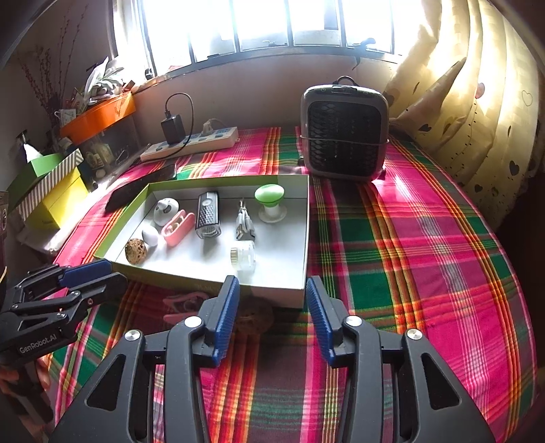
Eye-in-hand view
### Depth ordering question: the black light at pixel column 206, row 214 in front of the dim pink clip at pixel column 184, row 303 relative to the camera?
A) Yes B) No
B) No

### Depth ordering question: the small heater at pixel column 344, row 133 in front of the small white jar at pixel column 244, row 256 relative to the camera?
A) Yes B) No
B) No

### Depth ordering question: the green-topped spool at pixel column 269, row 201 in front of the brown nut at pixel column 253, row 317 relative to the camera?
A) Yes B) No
B) No

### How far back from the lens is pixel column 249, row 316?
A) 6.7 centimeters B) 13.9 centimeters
B) 13.9 centimeters

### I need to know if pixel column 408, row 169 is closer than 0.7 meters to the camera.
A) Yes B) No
A) Yes

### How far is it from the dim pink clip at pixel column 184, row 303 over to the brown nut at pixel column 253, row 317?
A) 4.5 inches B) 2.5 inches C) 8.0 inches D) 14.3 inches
B) 2.5 inches

